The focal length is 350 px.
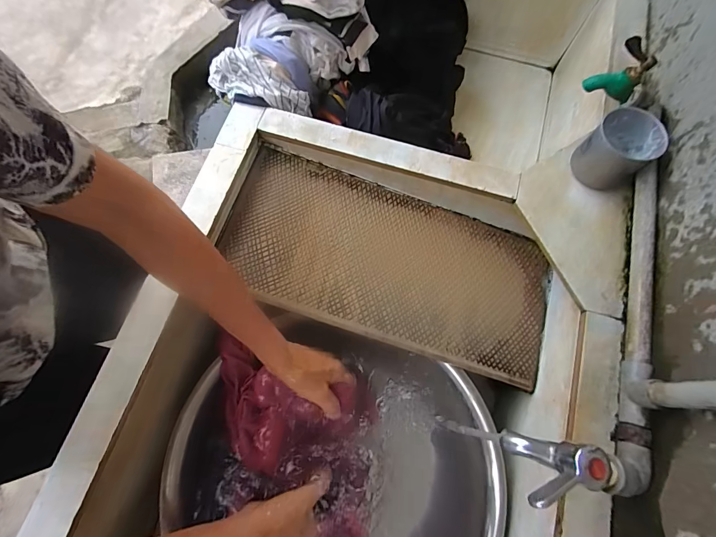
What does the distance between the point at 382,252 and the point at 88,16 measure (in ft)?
6.857

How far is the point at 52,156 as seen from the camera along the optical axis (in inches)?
8.16

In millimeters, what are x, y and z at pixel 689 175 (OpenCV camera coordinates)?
(341, -96, 358)

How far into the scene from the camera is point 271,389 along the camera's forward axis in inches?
17.72

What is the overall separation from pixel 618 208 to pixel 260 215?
0.449m

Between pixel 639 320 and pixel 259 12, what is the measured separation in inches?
23.24

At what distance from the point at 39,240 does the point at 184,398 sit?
239 mm

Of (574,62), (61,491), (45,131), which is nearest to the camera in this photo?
(45,131)

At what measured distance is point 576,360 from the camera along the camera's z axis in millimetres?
389

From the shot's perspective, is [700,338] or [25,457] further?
[25,457]

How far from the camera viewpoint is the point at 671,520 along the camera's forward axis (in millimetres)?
277

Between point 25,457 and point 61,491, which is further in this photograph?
point 25,457

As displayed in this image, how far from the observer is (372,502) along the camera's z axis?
0.412 meters

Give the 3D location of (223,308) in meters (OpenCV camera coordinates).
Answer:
(-0.145, 0.043, 0.374)

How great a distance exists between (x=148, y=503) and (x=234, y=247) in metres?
0.309

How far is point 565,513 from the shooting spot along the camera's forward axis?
13.12 inches

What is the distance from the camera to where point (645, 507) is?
30.5cm

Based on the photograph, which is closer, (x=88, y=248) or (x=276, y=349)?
(x=276, y=349)

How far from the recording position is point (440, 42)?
618mm

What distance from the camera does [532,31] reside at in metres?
0.666

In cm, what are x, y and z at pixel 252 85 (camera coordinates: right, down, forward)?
(-14.0, -24.3, 46.2)

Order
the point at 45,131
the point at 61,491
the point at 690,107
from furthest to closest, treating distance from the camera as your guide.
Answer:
the point at 690,107 → the point at 61,491 → the point at 45,131

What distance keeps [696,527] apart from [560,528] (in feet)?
0.363
